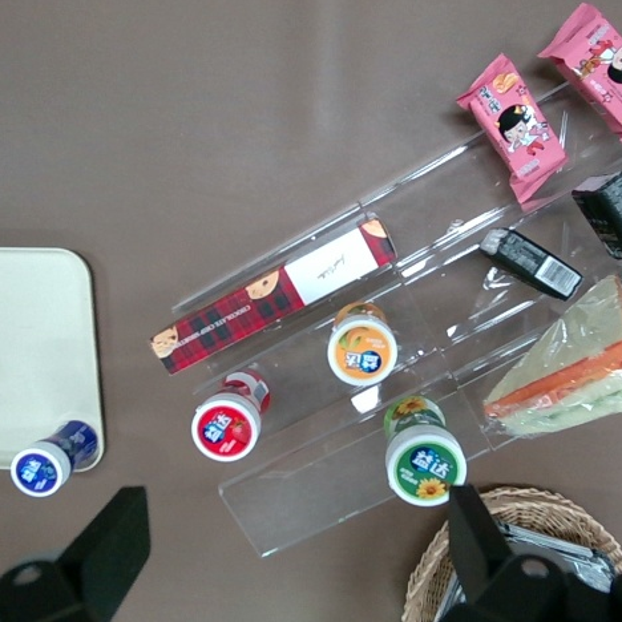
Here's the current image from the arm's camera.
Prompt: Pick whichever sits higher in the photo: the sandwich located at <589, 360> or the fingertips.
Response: The sandwich located at <589, 360> is higher in the photo.

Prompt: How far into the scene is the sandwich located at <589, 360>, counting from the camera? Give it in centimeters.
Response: About 33.9 cm.

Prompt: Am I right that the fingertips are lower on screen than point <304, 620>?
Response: No.

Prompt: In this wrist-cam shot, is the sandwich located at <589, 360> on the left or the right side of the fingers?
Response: I'd say right.

